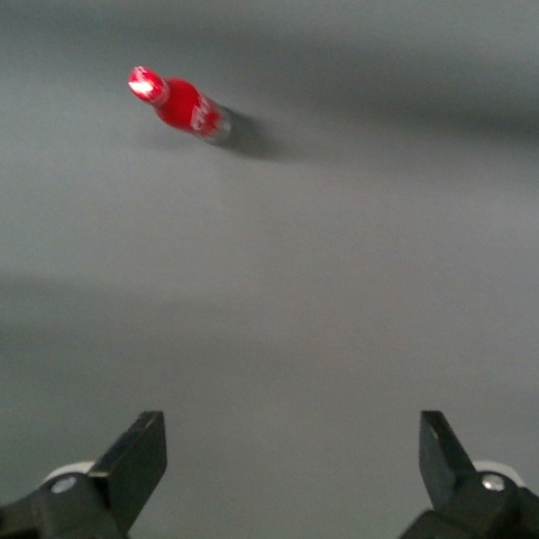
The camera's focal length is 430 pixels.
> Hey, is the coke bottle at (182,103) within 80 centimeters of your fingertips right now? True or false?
true
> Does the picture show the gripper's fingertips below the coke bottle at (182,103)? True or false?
true
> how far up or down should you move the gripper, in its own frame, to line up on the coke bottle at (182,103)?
up: 18.9 centimeters
